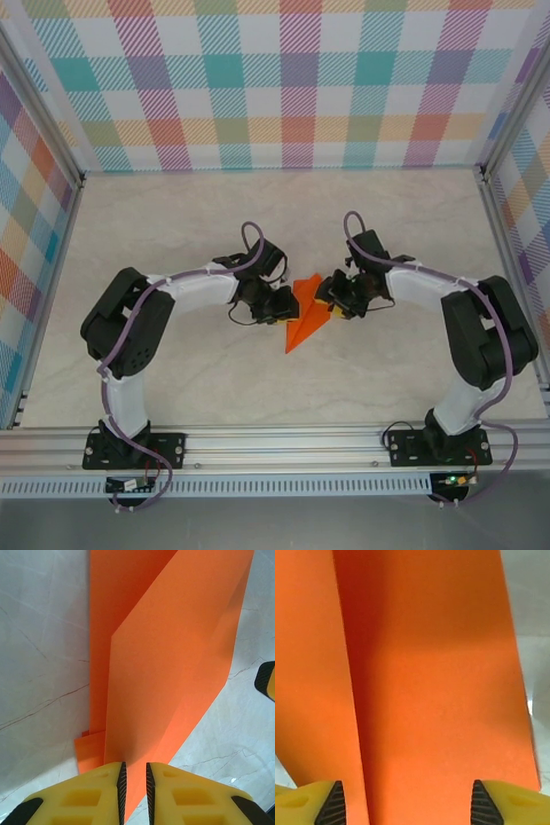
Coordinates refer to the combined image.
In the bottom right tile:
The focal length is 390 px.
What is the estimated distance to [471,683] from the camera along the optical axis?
0.11 m

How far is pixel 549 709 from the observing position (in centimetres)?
9.8

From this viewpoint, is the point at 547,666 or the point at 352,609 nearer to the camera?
the point at 547,666

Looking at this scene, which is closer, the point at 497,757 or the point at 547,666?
the point at 547,666

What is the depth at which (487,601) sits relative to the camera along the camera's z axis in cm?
9.2

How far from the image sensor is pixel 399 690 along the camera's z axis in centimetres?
12.1

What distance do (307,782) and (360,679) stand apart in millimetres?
60

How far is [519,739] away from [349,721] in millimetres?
61

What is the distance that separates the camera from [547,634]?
0.09 m

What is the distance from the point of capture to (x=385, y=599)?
0.351 ft

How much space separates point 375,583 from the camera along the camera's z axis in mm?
106

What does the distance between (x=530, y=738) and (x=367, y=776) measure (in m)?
0.07

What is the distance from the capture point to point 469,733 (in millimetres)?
116

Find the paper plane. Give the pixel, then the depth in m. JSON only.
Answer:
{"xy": [415, 643], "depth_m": 0.109}

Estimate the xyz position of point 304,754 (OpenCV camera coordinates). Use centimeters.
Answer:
(-4.3, 2.6, 15.5)

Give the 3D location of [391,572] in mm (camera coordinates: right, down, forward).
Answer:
(-6, -31, 102)

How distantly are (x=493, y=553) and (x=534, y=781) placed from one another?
0.210 feet
